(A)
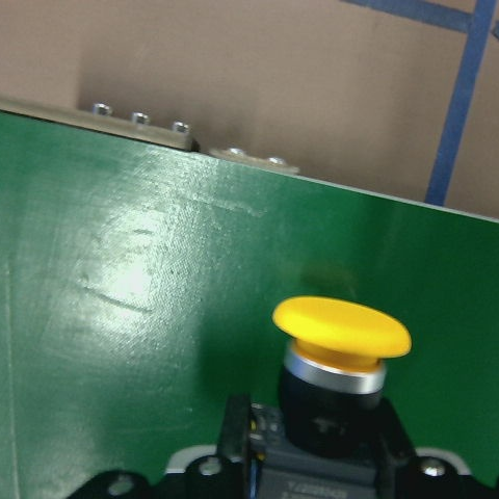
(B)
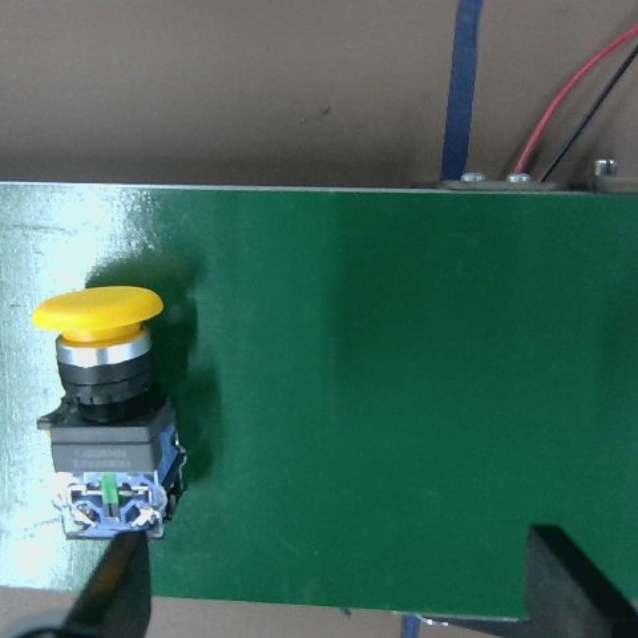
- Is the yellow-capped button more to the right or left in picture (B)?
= left
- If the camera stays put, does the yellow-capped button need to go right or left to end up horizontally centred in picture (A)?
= left
